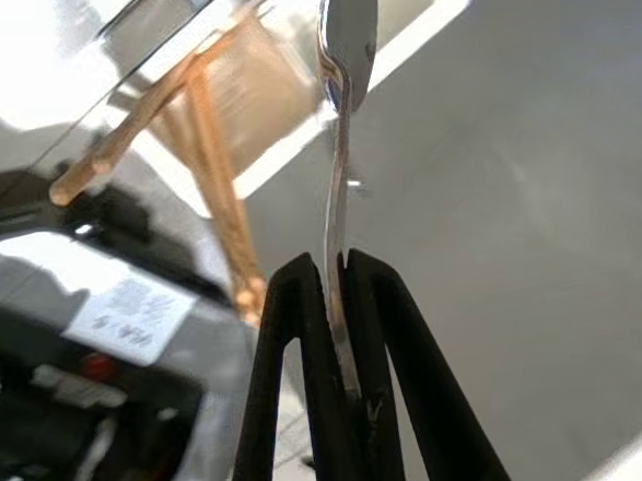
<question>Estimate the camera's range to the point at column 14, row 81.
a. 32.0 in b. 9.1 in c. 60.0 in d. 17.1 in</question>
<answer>a. 32.0 in</answer>
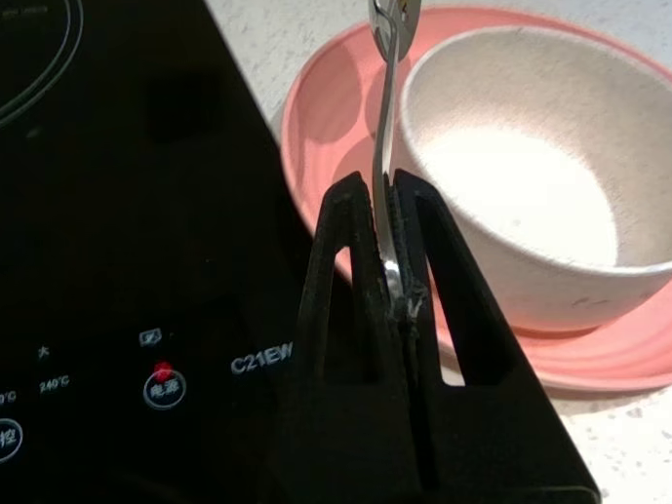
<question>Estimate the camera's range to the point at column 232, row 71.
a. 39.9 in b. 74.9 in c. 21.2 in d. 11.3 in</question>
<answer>d. 11.3 in</answer>
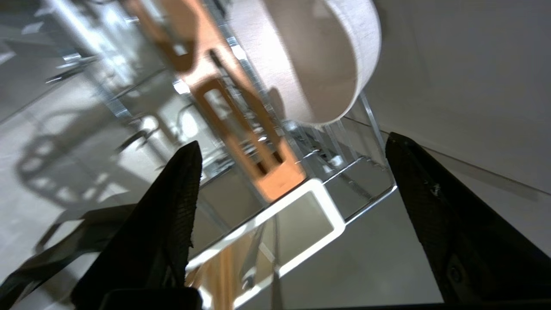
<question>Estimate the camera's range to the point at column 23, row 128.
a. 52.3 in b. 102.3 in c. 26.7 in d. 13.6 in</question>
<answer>c. 26.7 in</answer>
